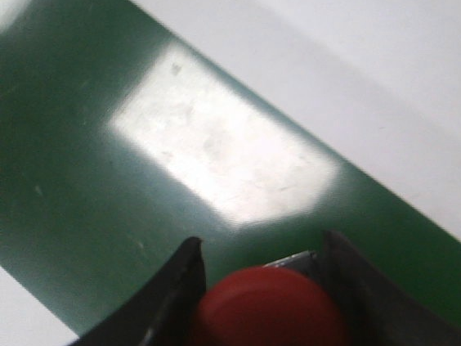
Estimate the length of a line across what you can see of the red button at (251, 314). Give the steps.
Real span ~ 3.3 cm
Edge pixels: (195, 314), (341, 314)
Apparent span = 341 - 195 = 146 px
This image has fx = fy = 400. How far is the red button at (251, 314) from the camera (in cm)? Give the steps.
Depth = focal length * real span / apparent span = 400 * 3.3 / 146 = 9.0 cm
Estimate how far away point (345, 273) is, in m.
0.089
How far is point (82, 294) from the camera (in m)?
0.199
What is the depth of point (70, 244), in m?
0.204
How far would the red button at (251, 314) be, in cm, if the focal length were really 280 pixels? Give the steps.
Depth = focal length * real span / apparent span = 280 * 3.3 / 146 = 6.3 cm
